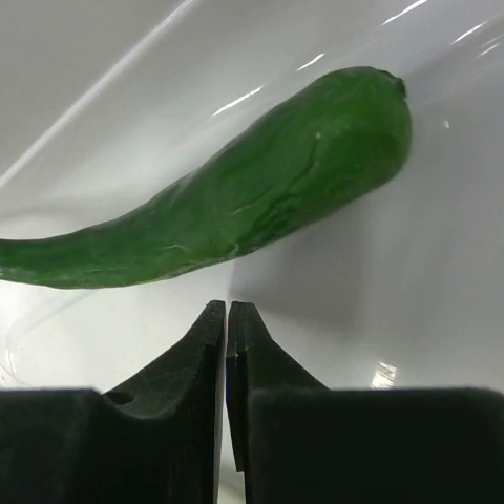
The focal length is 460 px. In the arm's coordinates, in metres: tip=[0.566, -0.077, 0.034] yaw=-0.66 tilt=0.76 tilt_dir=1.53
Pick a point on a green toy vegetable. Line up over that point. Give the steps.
Green toy vegetable: at (320, 151)
Spot straight below the gripper: (245, 300)
Gap right in the picture ≈ 0.034 m
Gap up in the picture ≈ 0.053 m
Picture right, in the arm's axes = (cos(yaw), sin(yaw)) = (cos(-0.66), sin(-0.66)) = (0.790, -0.613)
Picture up, in the arm's axes = (-sin(yaw), cos(yaw)) = (0.613, 0.790)
Move = gap right × picture right + gap up × picture up = 0.034 × (0.790, -0.613) + 0.053 × (0.613, 0.790) = (0.059, 0.021) m
New position = tip + move = (0.566, -0.077) + (0.059, 0.021) = (0.625, -0.056) m
Length of the move = √(0.059² + 0.021²) = 0.063 m
Already lined up (within 0.02 m)? 0.063 ≥ 0.02, so no
